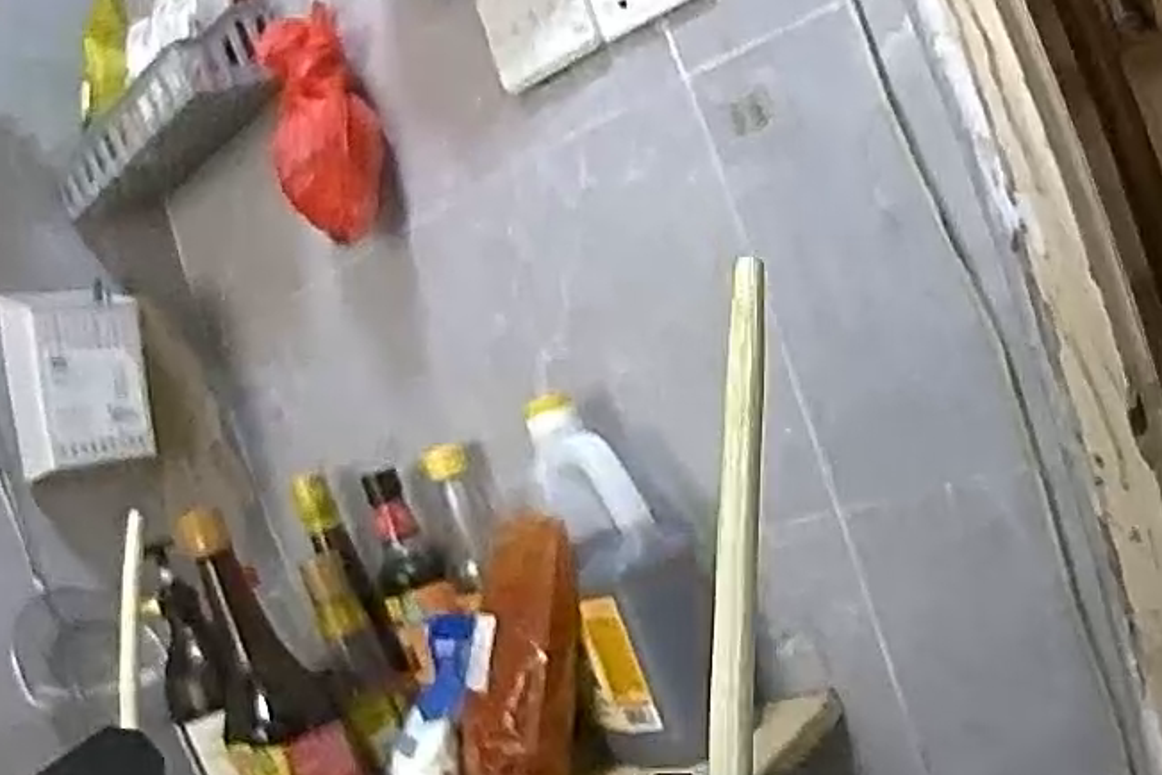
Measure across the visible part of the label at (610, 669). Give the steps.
Actual size ≈ 9.6 cm
Edge pixels: (584, 599), (635, 735)
Size in pixels = √((635 - 584)² + (735 - 599)²) = 145 px
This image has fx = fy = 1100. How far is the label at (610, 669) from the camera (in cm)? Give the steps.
Distance from the camera = focal length × actual size / size in pixels = 1100 × 9.6 / 145 = 72.8 cm
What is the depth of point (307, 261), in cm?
87.9
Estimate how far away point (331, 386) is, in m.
0.904
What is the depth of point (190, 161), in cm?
88.5
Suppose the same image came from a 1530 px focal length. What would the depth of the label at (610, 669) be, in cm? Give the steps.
Distance from the camera = focal length × actual size / size in pixels = 1530 × 9.6 / 145 = 101.3 cm
